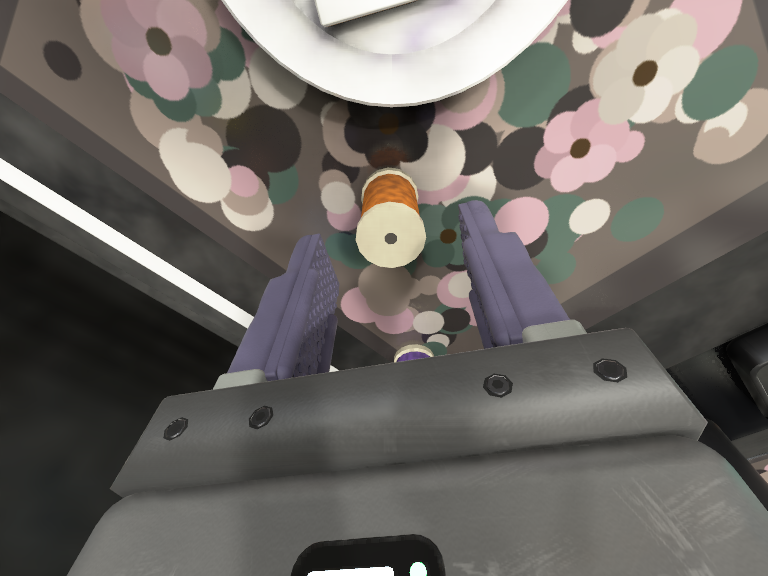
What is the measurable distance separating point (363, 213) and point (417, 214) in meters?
0.03

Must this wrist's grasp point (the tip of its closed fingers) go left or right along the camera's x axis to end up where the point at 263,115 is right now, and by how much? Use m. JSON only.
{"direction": "left", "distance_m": 0.064}

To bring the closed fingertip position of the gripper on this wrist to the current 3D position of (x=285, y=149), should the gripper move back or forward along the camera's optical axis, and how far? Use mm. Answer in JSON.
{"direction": "forward", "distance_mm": 33}

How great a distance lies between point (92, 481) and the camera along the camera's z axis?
490 mm

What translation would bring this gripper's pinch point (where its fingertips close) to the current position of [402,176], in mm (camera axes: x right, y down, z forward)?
(6, -42, 37)

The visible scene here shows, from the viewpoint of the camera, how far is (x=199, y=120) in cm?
17.7

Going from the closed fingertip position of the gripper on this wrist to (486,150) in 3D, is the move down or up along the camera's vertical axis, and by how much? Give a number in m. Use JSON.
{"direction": "up", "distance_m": 0.055}

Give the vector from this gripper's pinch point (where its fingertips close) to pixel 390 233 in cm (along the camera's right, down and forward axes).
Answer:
(-0.1, -0.7, 0.6)

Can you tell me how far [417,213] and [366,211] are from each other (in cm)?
2.3

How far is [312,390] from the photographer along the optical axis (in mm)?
68

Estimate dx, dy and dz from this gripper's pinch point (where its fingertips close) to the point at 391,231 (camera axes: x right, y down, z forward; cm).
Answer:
(-0.1, -0.8, 0.6)

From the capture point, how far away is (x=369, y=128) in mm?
179

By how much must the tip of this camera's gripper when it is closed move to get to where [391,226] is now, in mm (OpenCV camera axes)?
(-1, -10, 5)

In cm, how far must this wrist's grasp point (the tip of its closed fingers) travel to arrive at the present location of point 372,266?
7.8

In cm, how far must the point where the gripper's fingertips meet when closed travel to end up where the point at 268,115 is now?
9.5

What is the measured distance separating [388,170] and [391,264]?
0.179 feet

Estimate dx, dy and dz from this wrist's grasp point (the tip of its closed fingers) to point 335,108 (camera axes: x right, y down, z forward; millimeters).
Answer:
(-28, -71, 22)

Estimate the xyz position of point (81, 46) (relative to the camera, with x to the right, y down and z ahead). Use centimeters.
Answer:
(-13.6, -10.9, 15.9)

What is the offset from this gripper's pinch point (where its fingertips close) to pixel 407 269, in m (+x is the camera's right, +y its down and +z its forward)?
(0.011, 0.005, 0.078)

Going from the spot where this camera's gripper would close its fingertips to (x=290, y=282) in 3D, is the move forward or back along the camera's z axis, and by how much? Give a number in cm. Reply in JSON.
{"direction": "back", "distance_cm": 3.3}
